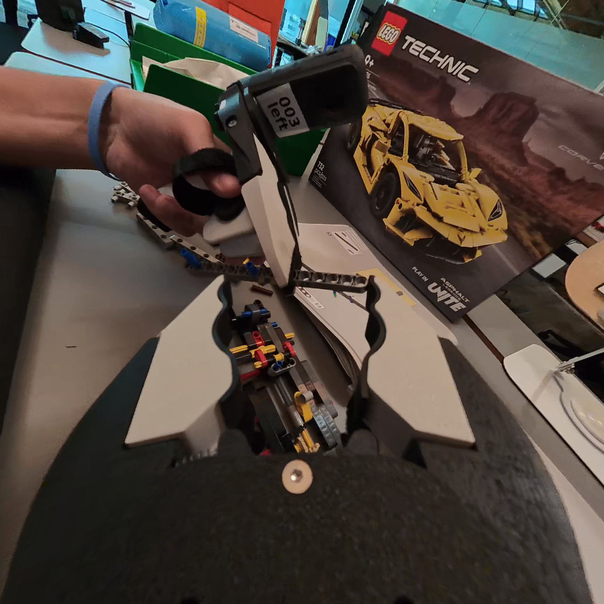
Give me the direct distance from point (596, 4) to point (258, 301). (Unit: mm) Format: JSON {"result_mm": 4945}
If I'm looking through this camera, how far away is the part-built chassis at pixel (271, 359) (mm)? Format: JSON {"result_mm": 200}
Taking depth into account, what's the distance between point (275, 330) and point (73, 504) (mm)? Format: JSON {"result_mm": 194}
